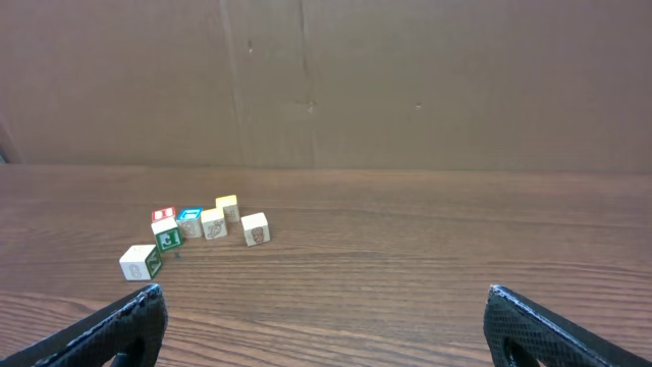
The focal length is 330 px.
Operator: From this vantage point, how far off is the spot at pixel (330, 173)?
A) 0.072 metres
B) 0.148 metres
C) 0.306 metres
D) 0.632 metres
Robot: D) 0.632 metres
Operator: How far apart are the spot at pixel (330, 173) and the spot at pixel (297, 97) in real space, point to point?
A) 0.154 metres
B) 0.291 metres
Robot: A) 0.154 metres
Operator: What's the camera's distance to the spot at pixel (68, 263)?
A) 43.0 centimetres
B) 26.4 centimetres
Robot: A) 43.0 centimetres
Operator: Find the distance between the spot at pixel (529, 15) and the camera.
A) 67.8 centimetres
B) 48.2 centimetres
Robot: B) 48.2 centimetres
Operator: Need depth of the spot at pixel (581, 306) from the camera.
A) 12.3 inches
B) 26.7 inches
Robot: A) 12.3 inches
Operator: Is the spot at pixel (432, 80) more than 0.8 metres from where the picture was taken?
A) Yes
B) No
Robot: B) No
